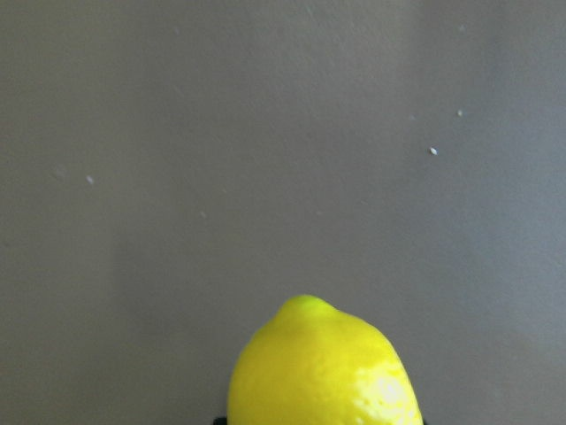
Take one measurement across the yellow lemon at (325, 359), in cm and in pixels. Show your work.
True size ≈ 4.8 cm
Endpoints: (238, 359), (399, 359)
Apparent size = 399 - 238 = 161 px
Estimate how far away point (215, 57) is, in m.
0.201
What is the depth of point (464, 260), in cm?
20.2
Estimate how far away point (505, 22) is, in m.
0.208
